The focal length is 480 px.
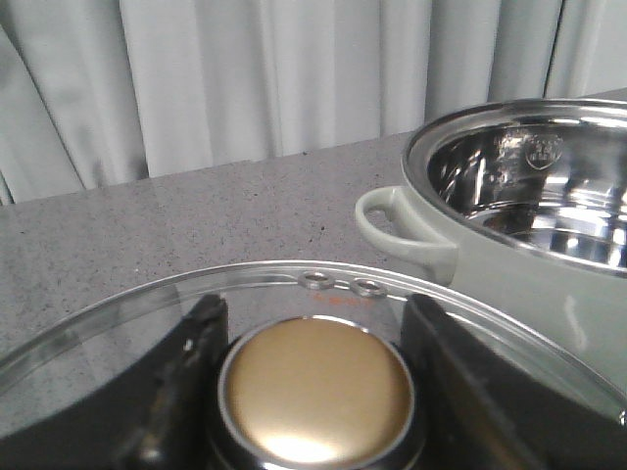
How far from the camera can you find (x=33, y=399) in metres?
0.161

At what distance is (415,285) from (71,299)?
33.3cm

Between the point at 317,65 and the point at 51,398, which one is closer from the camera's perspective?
the point at 51,398

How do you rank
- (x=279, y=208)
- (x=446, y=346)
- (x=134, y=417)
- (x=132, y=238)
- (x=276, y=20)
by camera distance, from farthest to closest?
(x=276, y=20), (x=279, y=208), (x=132, y=238), (x=446, y=346), (x=134, y=417)

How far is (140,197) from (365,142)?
1.033 feet

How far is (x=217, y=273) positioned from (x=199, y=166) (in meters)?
0.448

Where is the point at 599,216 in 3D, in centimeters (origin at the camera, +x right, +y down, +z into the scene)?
(22.6, 0.1, 38.8)

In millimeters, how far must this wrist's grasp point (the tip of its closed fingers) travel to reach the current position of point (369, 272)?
93

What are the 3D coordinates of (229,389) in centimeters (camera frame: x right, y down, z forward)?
(-1.6, 3.2, 9.0)

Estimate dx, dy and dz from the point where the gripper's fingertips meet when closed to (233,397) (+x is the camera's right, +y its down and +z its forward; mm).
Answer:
(-14, 0, -28)

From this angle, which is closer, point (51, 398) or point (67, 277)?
point (51, 398)

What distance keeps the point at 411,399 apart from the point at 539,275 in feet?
0.511

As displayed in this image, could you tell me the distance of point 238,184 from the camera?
1.944ft

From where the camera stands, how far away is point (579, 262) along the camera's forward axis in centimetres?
20.7

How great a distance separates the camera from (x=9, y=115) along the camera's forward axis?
0.524 metres

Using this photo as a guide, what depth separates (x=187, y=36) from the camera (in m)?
0.546

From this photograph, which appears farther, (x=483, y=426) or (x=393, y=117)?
(x=393, y=117)

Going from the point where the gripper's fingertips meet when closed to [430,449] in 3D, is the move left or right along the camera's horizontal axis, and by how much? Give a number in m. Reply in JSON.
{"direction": "right", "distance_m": 0.023}

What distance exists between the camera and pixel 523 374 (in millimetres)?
78

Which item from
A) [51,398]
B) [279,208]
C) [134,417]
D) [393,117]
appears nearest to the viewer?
[134,417]

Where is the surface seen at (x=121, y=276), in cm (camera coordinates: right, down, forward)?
(-17.5, 5.6, 44.2)

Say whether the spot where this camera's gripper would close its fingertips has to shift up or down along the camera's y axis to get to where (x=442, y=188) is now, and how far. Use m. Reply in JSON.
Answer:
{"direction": "up", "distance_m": 0.053}

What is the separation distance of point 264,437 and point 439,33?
2.370 ft

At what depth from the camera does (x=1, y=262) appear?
46.9 centimetres

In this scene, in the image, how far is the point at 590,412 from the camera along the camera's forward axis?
0.214 feet

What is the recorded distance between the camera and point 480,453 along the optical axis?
0.070 m

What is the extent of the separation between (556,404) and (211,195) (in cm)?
53.1
